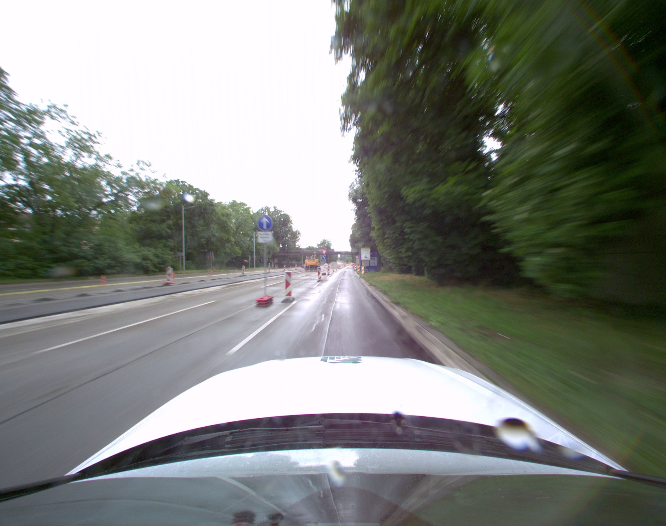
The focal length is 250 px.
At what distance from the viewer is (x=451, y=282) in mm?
10791

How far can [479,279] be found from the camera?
34.7ft

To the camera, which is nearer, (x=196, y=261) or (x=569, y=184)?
(x=569, y=184)

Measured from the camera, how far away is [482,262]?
10168mm

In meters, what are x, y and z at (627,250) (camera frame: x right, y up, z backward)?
(7.39, 0.28, -6.34)

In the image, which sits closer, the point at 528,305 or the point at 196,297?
the point at 528,305

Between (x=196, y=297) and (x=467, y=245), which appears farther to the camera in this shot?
(x=196, y=297)

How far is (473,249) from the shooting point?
9.58 metres

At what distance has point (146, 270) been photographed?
31.6m

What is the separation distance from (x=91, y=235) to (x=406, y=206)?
29.5m

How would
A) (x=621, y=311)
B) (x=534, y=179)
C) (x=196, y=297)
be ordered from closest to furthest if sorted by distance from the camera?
(x=534, y=179), (x=621, y=311), (x=196, y=297)

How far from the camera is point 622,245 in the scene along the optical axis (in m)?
6.54

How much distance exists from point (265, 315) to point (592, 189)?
753cm

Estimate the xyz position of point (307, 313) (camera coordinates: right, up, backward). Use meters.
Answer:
(-0.94, -1.60, -7.70)

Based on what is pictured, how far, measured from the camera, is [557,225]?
4.68 metres

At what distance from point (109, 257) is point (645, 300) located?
3719 cm

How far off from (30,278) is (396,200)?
30097 millimetres

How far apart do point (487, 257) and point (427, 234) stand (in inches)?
97.2

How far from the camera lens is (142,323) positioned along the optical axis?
6.59 metres

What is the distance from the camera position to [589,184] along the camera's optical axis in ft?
12.4

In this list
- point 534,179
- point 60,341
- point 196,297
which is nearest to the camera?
point 534,179

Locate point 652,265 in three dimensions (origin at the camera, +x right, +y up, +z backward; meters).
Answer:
(8.07, -0.11, -6.39)

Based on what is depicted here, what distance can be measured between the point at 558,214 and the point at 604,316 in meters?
3.77
